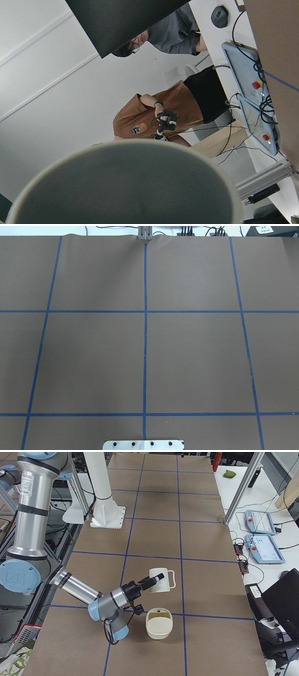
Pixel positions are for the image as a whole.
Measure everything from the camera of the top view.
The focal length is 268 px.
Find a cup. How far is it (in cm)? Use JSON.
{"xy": [126, 209], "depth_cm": 14.4}
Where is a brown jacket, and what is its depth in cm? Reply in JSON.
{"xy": [184, 105], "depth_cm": 194.6}
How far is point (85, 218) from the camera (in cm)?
13.9
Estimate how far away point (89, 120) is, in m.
2.883
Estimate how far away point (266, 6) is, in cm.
54.7
